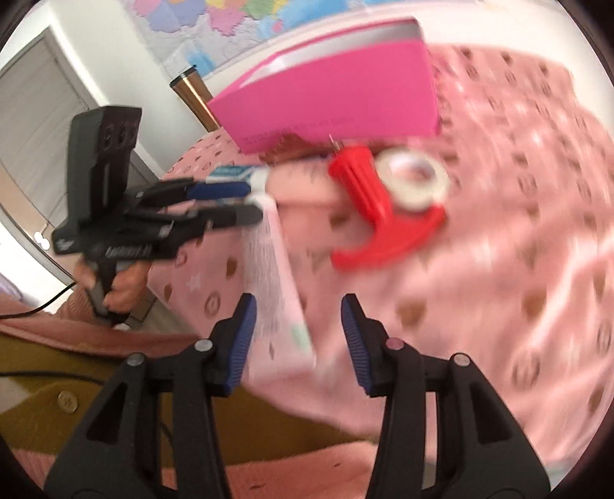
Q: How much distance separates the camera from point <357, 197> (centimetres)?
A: It's about 15.0 cm away.
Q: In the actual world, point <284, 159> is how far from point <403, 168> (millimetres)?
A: Approximately 110 mm.
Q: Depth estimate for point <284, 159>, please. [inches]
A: Approximately 8.5 in.
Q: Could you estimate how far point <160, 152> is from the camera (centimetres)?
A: Maybe 106.8 cm.
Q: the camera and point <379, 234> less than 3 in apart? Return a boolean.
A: False
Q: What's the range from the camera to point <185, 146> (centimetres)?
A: About 91.2 cm.
